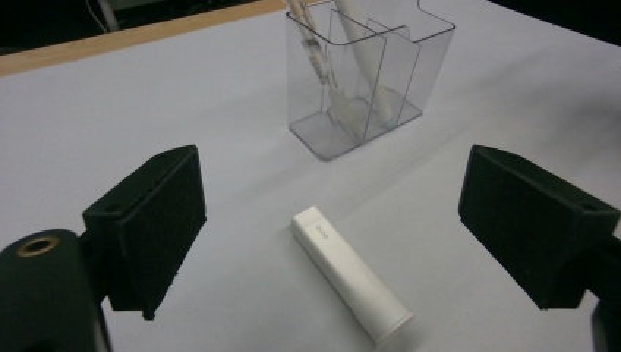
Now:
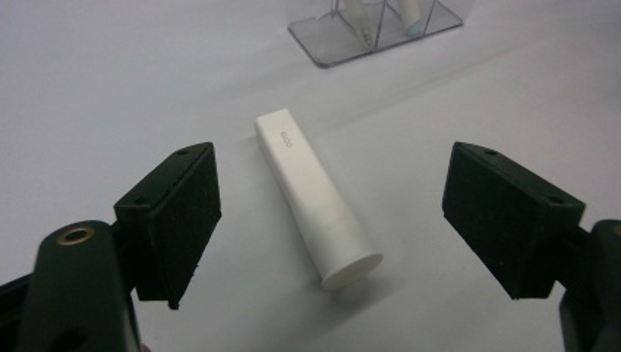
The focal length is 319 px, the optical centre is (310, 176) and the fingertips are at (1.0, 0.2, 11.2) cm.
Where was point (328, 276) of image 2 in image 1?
[381, 340]
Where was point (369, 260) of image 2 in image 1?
[407, 321]
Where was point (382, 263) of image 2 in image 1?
[413, 320]
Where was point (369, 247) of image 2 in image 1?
[406, 311]
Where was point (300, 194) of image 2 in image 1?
[345, 275]
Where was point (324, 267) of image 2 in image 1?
[376, 333]
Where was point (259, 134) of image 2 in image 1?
[298, 228]
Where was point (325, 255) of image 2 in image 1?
[376, 324]
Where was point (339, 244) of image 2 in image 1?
[385, 313]
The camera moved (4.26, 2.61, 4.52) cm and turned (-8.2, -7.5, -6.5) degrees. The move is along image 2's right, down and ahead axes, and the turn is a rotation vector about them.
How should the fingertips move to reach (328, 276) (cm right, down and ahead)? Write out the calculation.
Match in image 1: (381, 340)
Lens distortion: small
Corrected for the turn = (381, 340) rotated by (8.2, 7.5, 6.5) degrees = (404, 299)
Disparity in x = 404 - 328 = 76 px
Pixels from centre = 404 - 310 = 94 px
Depth = (focal length · move right - pixels from centre · move ahead) / disparity = (319 · 4.26 - 94 · 4.52) / 76 = (1358.94 - 424.88) / 76 = 934.06 / 76 = 12.3 cm
Right of the camera = (x - centre x) · depth / focal length = (328 - 310) · 12.3 / 319 = 0.7 cm
Down from the camera = (y - centre y) · depth / focal length = (276 - 176) · 12.3 / 319 = 3.9 cm
From the fingertips = (right, down, depth) - fingertips = (0.7, 3.9, 12.3) - (1.0, 0.2, 11.2) = (-0.3, 3.7, 1.1) cm
Between the fingers? no
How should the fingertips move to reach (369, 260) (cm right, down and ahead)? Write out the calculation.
Match in image 1: (407, 321)
Lens distortion: small
Corrected for the turn = (407, 321) rotated by (8.2, 7.5, 6.5) degrees = (433, 286)
Disparity in x = 433 - 369 = 64 px
Pixels from centre = 433 - 310 = 123 px
Depth = (focal length · move right - pixels from centre · move ahead) / disparity = (319 · 4.26 - 123 · 4.52) / 64 = (1358.94 - 555.96) / 64 = 802.98 / 64 = 12.5 cm
Right of the camera = (x - centre x) · depth / focal length = (369 - 310) · 12.5 / 319 = 2.3 cm
Down from the camera = (y - centre y) · depth / focal length = (260 - 176) · 12.5 / 319 = 3.3 cm
From the fingertips = (right, down, depth) - fingertips = (2.3, 3.3, 12.5) - (1.0, 0.2, 11.2) = (1.3, 3.1, 1.3) cm
Between the fingers? no
